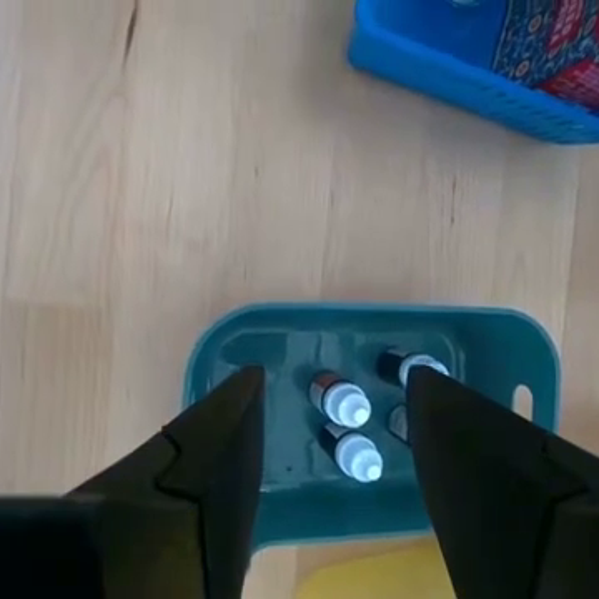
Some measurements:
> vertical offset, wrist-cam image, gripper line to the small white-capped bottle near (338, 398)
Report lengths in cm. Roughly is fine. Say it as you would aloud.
down: six centimetres
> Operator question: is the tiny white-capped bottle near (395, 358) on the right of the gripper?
yes
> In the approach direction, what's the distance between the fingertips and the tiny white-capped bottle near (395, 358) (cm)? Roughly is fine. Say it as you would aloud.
fourteen centimetres
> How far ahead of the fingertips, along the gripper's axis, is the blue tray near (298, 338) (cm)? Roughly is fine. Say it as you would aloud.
fourteen centimetres
